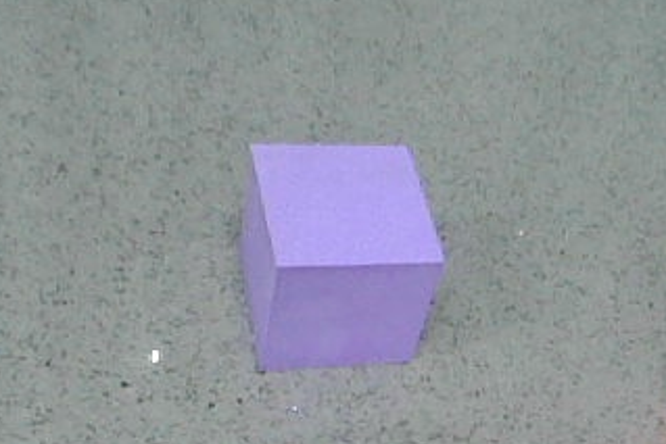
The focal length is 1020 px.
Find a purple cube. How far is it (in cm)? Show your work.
Pixel: (343, 253)
Edge pixels: (335, 145), (349, 364)
Span in pixels = √((349 − 335)² + (364 − 145)²) = 219 px
Real span ≈ 8.2 cm
Distance = focal length × real span / span in pixels = 1020 × 8.2 / 219 = 38.2 cm
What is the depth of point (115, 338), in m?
0.383
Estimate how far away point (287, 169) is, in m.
0.371
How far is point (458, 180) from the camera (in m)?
0.476
